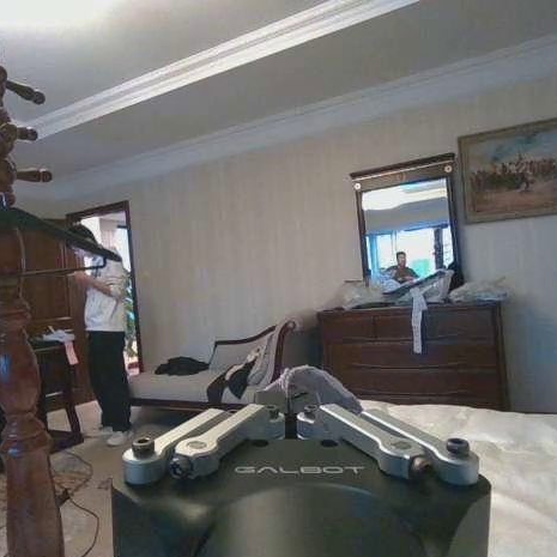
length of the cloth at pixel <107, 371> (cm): 78.6
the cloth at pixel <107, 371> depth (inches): 144.9
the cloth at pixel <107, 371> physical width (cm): 28.6
